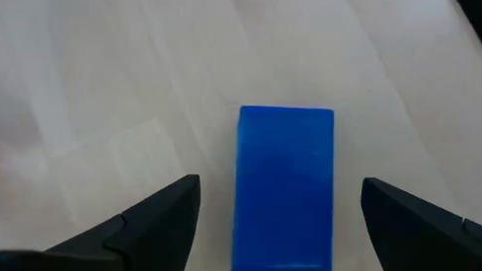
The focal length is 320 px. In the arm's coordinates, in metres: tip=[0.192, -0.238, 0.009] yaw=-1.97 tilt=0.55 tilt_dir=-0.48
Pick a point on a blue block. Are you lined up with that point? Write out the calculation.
Blue block: pixel (285, 195)
Where the gripper would land: (278, 190)
Error right in the image ≈ 0.002 m
Error up in the image ≈ -0.002 m
Image right, in the arm's axes = (cos(yaw), sin(yaw)) = (cos(-1.97), sin(-1.97)) = (-0.389, -0.921)
Image up, in the arm's axes = (-sin(yaw), cos(yaw)) = (0.921, -0.389)
Move = error right * image right + error up * image up = 0.002 * (-0.389, -0.921) + (-0.002) * (0.921, -0.389) = (-0.003, -0.001) m
Target = tip + move = (0.192, -0.238) + (-0.003, -0.001) = (0.189, -0.239) m
Distance to move = sqrt((-0.003)^2 + (-0.001)^2) = 0.003 m
Lined up (within 0.02 m)? 0.003 < 0.02, so yes
